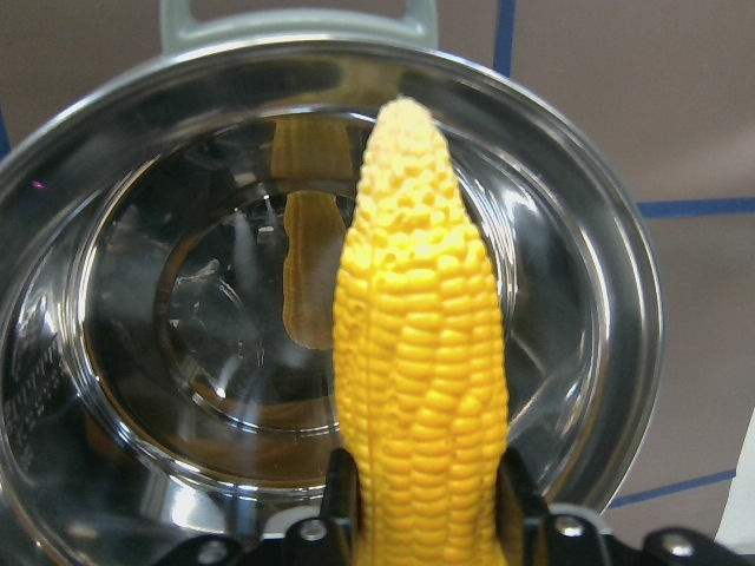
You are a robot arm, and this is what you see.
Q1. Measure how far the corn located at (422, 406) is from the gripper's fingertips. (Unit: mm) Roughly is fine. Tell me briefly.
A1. approx 42 mm

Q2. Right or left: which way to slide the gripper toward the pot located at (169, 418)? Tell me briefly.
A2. Left, that's it.

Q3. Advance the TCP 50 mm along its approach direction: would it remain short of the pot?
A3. Yes.

